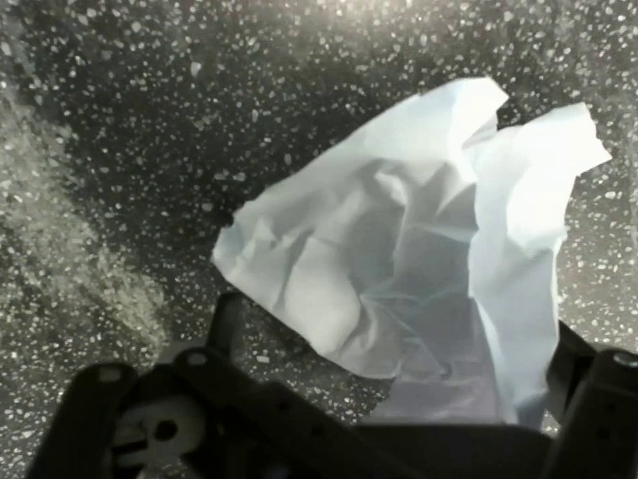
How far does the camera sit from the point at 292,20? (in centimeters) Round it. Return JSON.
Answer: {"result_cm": 16}
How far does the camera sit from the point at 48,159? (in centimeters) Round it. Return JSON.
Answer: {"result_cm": 17}
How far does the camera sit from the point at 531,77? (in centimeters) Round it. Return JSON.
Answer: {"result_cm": 17}
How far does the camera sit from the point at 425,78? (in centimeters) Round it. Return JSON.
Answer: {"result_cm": 17}
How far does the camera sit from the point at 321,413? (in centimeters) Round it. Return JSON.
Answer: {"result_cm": 9}
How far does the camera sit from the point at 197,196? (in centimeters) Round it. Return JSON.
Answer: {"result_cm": 18}
